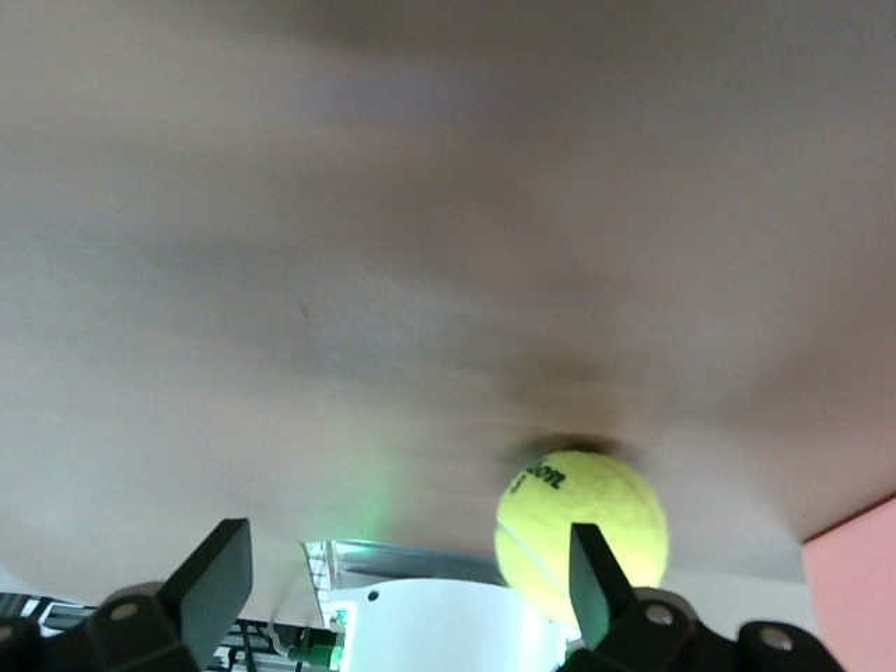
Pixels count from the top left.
Identify whether the tennis ball at (574, 486) is left or right of the gripper in the image.
A. left
B. right
Answer:
B. right
